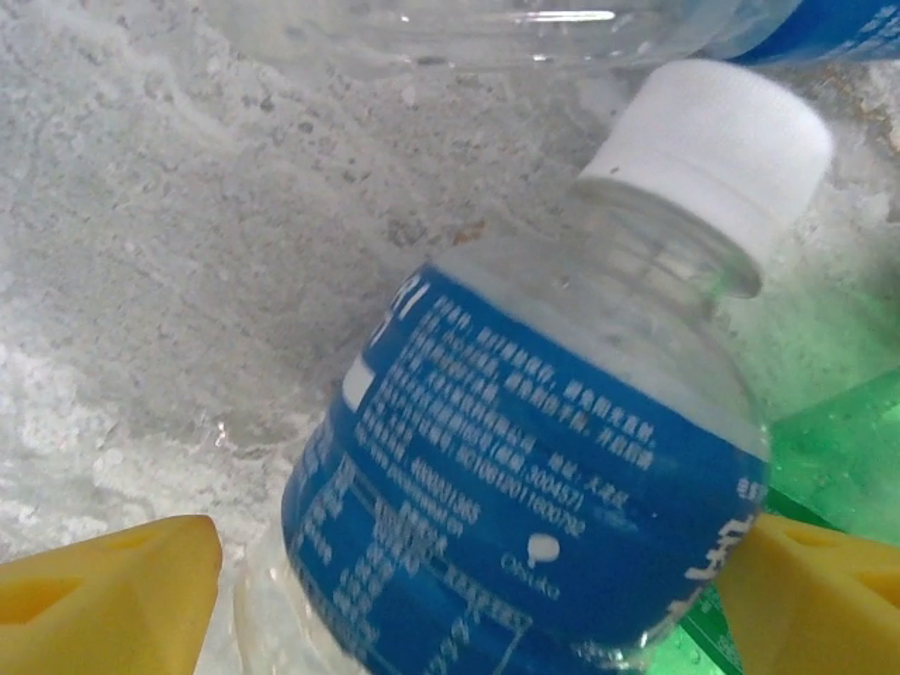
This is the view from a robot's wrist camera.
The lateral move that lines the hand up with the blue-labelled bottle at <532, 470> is 0.3 in to the right.
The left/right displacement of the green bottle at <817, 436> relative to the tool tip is 3.3 in to the right.
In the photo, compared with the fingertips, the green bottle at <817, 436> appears higher.
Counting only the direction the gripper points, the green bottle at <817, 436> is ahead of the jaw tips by 1.5 in.
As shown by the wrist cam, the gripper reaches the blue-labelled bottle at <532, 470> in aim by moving up.
